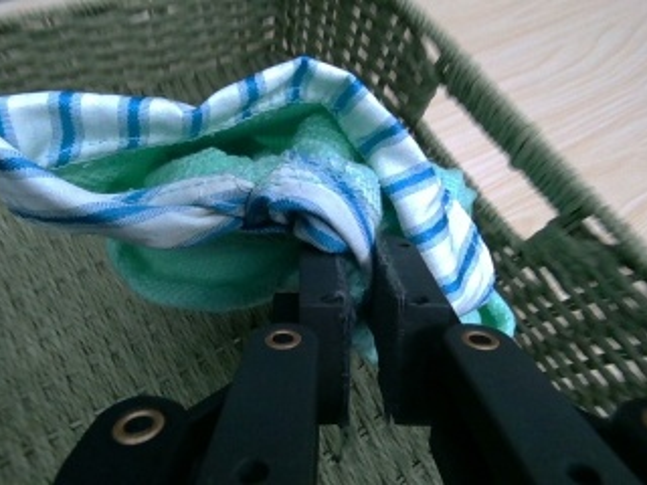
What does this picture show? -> A black gripper pinches a bundle of green cloth with a blue-and-white striped edge over a woven basket.
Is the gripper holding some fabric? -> Yes, it is.
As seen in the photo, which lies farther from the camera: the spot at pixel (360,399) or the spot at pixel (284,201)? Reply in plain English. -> Between the spot at pixel (284,201) and the spot at pixel (360,399), the one that lies farther from the camera is the spot at pixel (360,399).
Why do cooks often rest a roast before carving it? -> Resting helps the meat keep more of its juices when it is cut.
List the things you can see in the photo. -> A black gripper, a green and striped cloth, a woven green basket and a light wood-grain surface.
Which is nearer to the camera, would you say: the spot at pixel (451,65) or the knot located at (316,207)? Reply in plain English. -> Of the spot at pixel (451,65) and the knot located at (316,207), the lower depth value goes to the knot located at (316,207).
